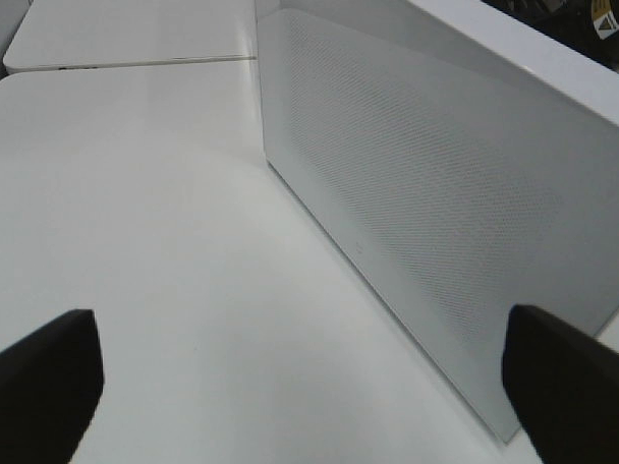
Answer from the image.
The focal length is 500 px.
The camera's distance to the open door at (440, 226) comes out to 29.2 cm.
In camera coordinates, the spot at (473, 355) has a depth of 32.1 cm.
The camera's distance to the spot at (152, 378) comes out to 37.4 cm.
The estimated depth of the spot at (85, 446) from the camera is 34.3 cm.
